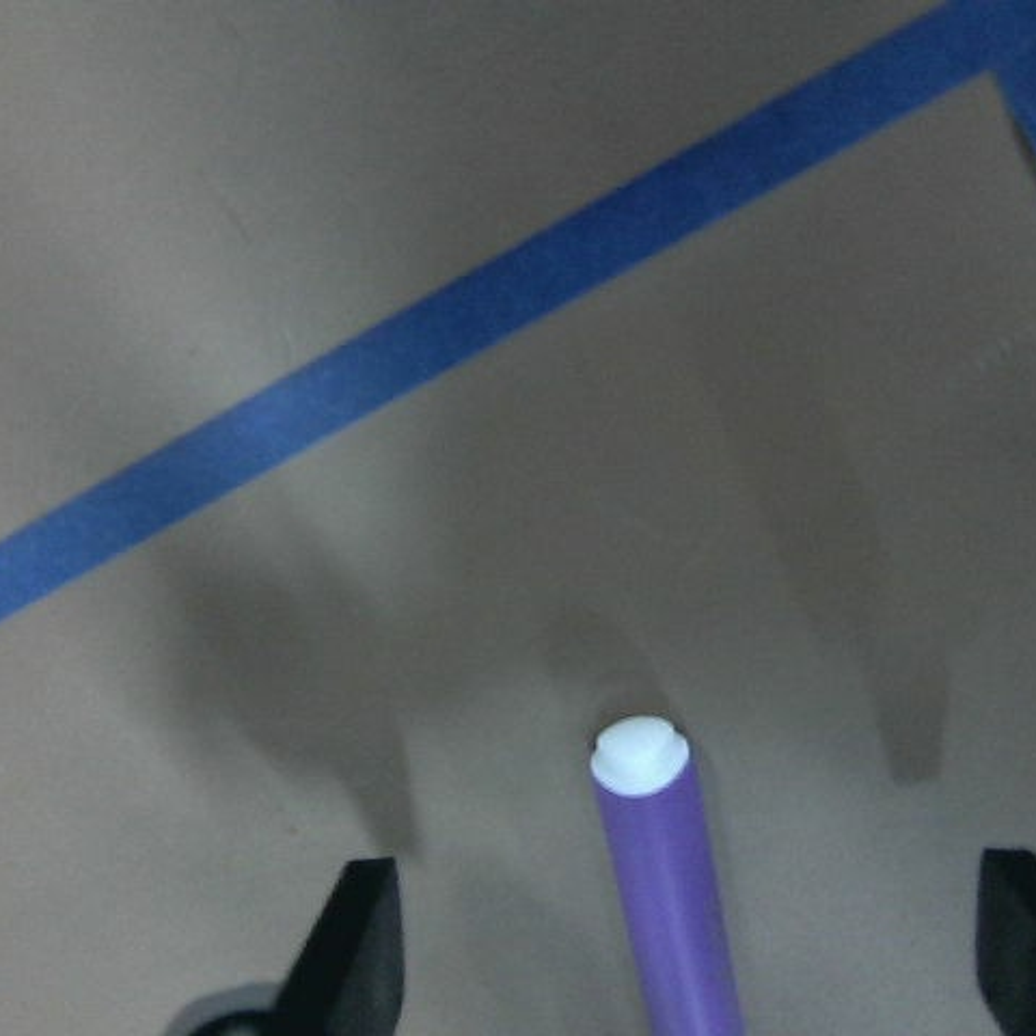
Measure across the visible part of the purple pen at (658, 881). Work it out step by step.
Physical size ≈ 1.5 cm
Endpoints: (621, 890), (714, 870)
Apparent size = √((714 - 621)² + (890 - 870)²) = 95 px
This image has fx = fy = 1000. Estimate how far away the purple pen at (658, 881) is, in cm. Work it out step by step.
Depth = focal length × physical size / apparent size = 1000 × 1.5 / 95 = 15.8 cm
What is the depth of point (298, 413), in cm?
13.9
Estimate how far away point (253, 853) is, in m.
0.161
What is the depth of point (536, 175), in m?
0.131
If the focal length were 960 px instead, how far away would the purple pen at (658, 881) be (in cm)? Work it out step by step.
Depth = focal length × physical size / apparent size = 960 × 1.5 / 95 = 15.2 cm
